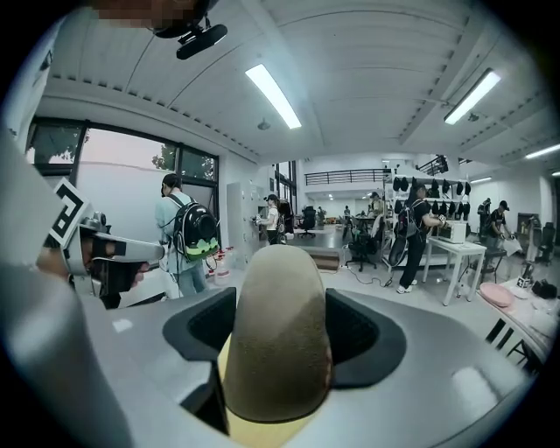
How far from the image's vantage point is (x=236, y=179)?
297.3 cm

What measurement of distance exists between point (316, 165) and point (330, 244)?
3230 millimetres

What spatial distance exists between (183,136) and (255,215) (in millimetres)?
2133

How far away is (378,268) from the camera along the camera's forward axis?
7.587 ft

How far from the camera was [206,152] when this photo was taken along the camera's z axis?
2505 millimetres

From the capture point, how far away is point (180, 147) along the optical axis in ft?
6.30

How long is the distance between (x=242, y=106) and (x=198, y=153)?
1.38 m

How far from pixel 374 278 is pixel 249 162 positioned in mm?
3931

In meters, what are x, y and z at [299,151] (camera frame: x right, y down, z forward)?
(0.534, -1.931, 3.199)

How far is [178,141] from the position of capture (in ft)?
6.06

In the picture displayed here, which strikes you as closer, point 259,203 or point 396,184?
point 396,184

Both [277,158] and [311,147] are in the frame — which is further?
[277,158]

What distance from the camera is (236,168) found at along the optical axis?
2960mm

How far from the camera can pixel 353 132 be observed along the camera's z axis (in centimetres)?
227.2

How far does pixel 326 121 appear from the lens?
2017 mm

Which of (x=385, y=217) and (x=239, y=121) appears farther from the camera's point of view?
(x=385, y=217)

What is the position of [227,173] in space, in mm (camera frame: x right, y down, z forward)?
(-1144, -1144, 2724)

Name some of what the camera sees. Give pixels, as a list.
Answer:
- backpack (188,232)
